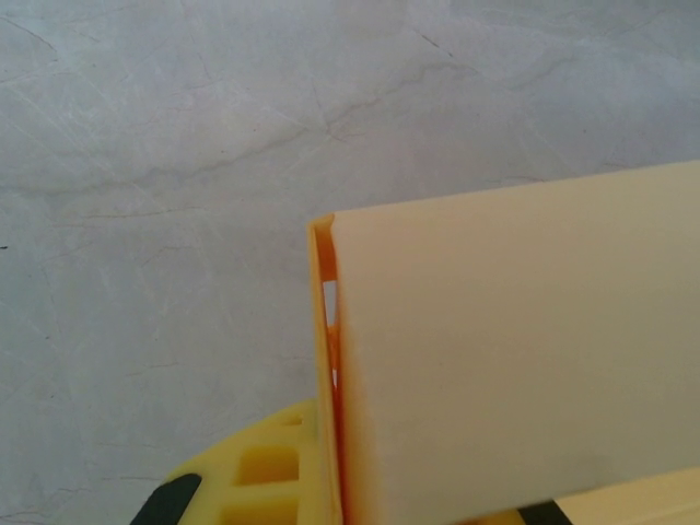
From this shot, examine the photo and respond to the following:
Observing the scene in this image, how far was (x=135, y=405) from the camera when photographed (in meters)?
0.138

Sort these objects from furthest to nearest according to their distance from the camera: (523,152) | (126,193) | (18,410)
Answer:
(523,152) > (126,193) > (18,410)

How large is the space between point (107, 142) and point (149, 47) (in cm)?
4.8

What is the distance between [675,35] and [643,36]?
0.017 meters

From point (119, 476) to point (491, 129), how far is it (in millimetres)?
188

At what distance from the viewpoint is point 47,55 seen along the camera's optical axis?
6.91 inches

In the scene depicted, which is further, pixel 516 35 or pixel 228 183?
pixel 516 35

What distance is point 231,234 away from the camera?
6.24 inches

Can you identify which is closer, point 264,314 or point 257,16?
point 264,314

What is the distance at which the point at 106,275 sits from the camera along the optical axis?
150mm

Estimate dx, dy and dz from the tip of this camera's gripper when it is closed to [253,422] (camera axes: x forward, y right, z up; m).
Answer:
(0.047, -0.030, -0.017)

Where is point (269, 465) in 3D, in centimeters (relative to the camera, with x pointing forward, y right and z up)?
(6.9, -1.2, -3.3)

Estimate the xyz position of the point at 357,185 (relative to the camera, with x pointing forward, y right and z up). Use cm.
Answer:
(16.9, 0.5, 3.1)

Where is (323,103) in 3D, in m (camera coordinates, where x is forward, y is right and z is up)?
(0.179, -0.009, 0.067)

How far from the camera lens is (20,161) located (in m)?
0.160

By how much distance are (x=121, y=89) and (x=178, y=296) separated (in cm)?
9.2

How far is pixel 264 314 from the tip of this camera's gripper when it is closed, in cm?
6.7

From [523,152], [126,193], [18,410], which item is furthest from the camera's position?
[523,152]

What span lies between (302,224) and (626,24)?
190 mm

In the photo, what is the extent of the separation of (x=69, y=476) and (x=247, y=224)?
0.098 m

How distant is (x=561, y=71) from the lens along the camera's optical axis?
0.642 ft

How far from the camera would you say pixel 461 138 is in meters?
0.180

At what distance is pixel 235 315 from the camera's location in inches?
5.90

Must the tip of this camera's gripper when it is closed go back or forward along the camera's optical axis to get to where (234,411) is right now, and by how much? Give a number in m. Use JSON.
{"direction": "forward", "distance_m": 0.048}

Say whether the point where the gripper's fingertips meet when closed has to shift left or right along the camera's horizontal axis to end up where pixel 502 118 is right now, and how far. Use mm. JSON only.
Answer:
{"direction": "right", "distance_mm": 68}

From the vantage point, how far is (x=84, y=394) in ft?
0.453
